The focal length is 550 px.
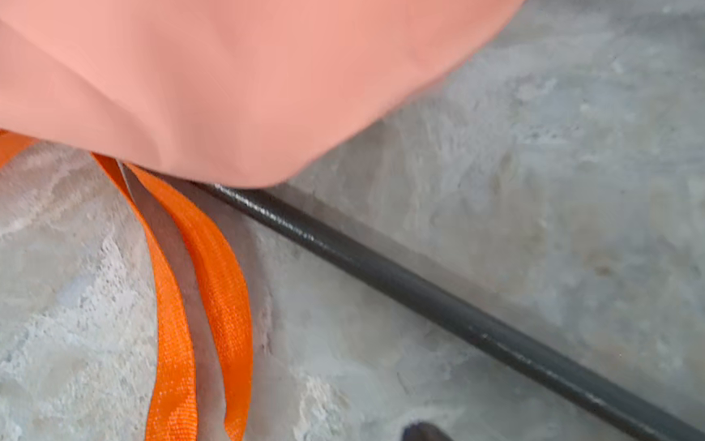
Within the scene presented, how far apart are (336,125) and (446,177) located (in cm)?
10.1

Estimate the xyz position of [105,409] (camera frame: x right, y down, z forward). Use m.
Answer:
(-0.108, 0.079, 0.231)

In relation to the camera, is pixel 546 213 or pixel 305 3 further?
pixel 546 213

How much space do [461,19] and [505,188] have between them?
0.110 m

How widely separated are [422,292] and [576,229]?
0.078 m

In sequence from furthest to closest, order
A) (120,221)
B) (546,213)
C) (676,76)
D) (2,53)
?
(676,76) → (546,213) → (120,221) → (2,53)

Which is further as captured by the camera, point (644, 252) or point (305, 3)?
point (644, 252)

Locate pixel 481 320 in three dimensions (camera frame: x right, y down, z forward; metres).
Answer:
(0.047, 0.036, 0.257)

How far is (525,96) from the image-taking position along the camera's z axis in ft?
0.988

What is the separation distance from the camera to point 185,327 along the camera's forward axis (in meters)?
0.226

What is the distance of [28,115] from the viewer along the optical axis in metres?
0.135

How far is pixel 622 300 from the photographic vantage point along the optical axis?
0.280 metres

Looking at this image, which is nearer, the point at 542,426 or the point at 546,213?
the point at 542,426

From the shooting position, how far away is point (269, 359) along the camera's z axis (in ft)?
0.810

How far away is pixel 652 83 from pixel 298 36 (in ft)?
0.633

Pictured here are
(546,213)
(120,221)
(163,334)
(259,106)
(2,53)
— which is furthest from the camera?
(546,213)

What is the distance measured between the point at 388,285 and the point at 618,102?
14.3cm

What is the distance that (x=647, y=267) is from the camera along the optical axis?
11.26 inches

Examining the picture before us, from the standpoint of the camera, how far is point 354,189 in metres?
0.277

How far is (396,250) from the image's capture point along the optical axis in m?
0.271

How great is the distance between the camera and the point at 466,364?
0.261m

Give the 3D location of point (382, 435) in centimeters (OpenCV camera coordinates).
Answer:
(0.8, 8.0, 24.8)

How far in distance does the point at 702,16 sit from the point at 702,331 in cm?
14.4
